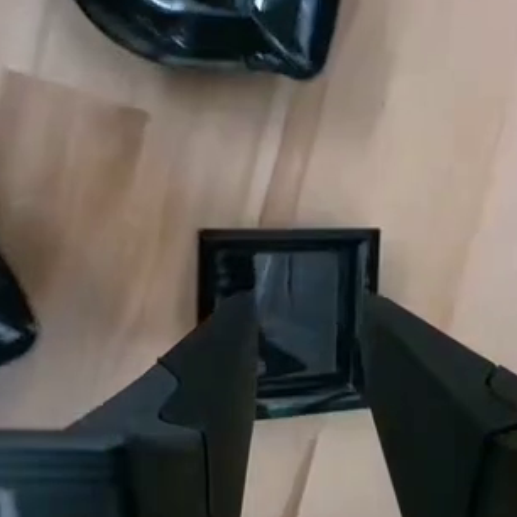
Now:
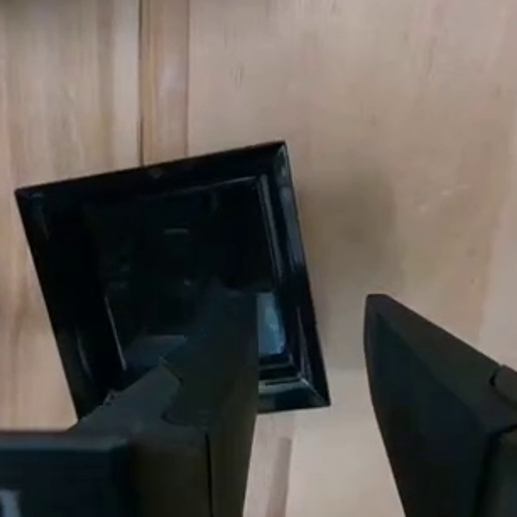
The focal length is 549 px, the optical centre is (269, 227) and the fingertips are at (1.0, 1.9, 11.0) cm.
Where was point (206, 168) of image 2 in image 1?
[327, 237]
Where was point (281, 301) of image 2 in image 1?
[343, 332]
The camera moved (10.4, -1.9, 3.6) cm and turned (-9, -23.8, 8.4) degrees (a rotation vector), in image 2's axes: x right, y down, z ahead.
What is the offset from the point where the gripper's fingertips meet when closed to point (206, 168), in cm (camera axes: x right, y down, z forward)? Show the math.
Match in image 1: (327, 237)
Lens distortion: small
Corrected for the turn = (327, 237) rotated by (9, 23.8, -8.4) degrees = (580, 115)
Shift in x = 580 − 206 = 374 px
Pixels from centre = 580 − 269 = 311 px
Depth = (focal length × move right − pixels from centre × move ahead) ÷ shift = (549 × 10.4 − 311 × 3.6) ÷ 374 = (5709.6 − 1119.6) ÷ 374 = 4590 ÷ 374 = 12.3 cm
Right of the camera = (x − centre x) × depth ÷ focal length = (206 − 269) × 12.3 ÷ 549 = -1.4 cm
Down from the camera = (y − centre y) × depth ÷ focal length = (168 − 227) × 12.3 ÷ 549 = -1.3 cm
From the fingertips = (right, down, depth) − fingertips = (-1.4, -1.3, 12.3) − (1.0, 1.9, 11.0) = (-2.4, -3.2, 1.3) cm
Between the fingers? no
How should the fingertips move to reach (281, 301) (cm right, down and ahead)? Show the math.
Match in image 1: (343, 332)
Lens distortion: small
Corrected for the turn = (343, 332) rotated by (9, 23.8, -8.4) degrees = (612, 221)
Shift in x = 612 − 281 = 331 px
Pixels from centre = 612 − 269 = 343 px
Depth = (focal length × move right − pixels from centre × move ahead) ÷ shift = (549 × 10.4 − 343 × 3.6) ÷ 331 = (5709.6 − 1234.8) ÷ 331 = 4474.8 ÷ 331 = 13.5 cm
Right of the camera = (x − centre x) × depth ÷ focal length = (281 − 269) × 13.5 ÷ 549 = 0.3 cm
Down from the camera = (y − centre y) × depth ÷ focal length = (301 − 227) × 13.5 ÷ 549 = 1.8 cm
From the fingertips = (right, down, depth) − fingertips = (0.3, 1.8, 13.5) − (1.0, 1.9, 11.0) = (-0.7, -0.1, 2.5) cm
Between the fingers? no
